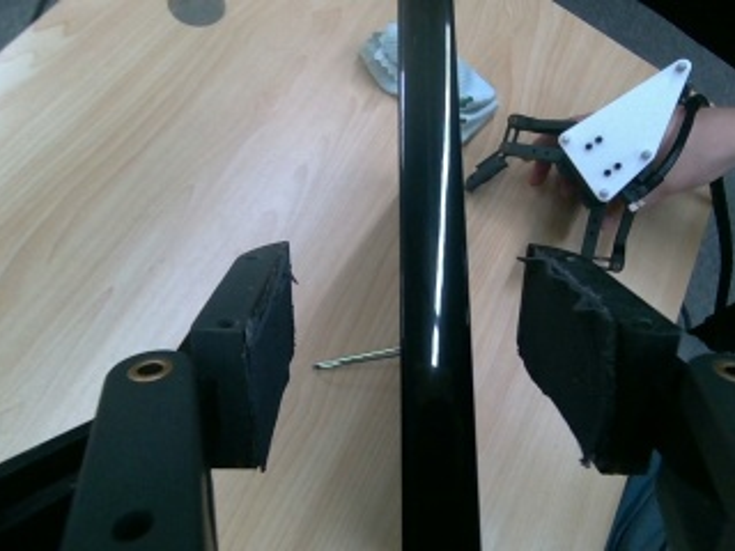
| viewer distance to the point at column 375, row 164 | 42.7 centimetres. |
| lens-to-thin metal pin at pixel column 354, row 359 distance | 37.2 centimetres. |
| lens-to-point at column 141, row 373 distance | 7.2 centimetres. |
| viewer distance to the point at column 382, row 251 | 40.5 centimetres. |
